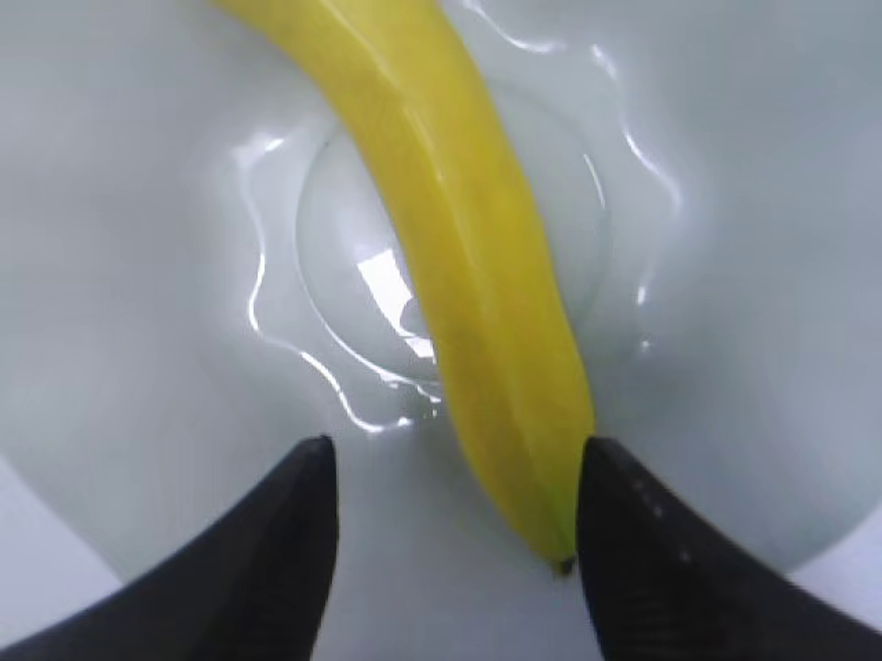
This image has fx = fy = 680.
To center the banana seen at column 387, row 61 on the tool axis, the gripper moves 15 mm left and 72 mm up.
To be level with the banana seen at column 387, row 61, the gripper must still advance 61 mm.
